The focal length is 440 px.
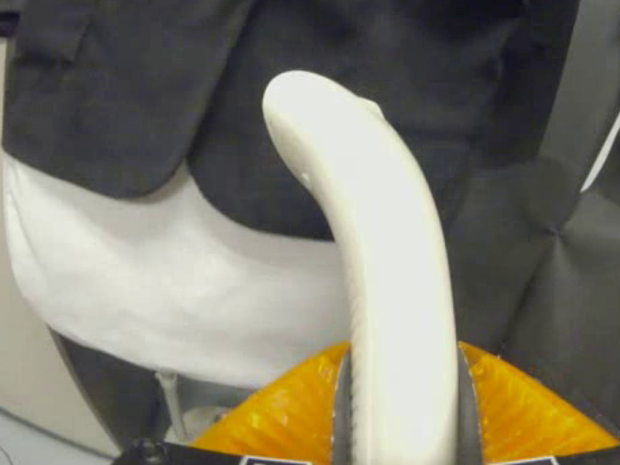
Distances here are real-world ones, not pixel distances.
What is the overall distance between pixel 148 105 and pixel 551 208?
0.808 metres

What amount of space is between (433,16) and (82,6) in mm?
245

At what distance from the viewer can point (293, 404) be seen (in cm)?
11.1

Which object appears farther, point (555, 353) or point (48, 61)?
point (555, 353)

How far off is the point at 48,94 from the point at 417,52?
265mm

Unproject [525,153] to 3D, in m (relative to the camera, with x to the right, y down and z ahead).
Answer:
(0.225, -0.092, 0.412)

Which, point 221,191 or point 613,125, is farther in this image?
point 613,125

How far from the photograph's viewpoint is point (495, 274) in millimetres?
898

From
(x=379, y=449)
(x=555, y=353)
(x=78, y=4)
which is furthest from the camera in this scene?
(x=555, y=353)

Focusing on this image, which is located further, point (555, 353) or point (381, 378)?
point (555, 353)

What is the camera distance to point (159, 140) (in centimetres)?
26.3

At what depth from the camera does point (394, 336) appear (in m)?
0.111

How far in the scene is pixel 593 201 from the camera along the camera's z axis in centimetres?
75.8

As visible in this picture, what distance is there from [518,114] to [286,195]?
0.789ft

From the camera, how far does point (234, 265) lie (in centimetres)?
32.1

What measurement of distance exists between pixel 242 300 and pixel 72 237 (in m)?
0.147

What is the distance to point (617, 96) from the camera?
647 millimetres

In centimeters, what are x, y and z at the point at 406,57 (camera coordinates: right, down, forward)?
(5.9, -13.0, 25.8)

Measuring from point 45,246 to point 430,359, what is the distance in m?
0.325

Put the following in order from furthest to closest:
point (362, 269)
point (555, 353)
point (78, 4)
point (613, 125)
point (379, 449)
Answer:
point (555, 353), point (613, 125), point (78, 4), point (362, 269), point (379, 449)

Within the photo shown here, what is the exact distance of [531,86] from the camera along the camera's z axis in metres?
0.337

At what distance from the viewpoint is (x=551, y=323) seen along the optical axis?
2.831ft

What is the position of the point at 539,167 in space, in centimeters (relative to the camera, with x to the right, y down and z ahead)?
(44.3, -13.8, 75.8)
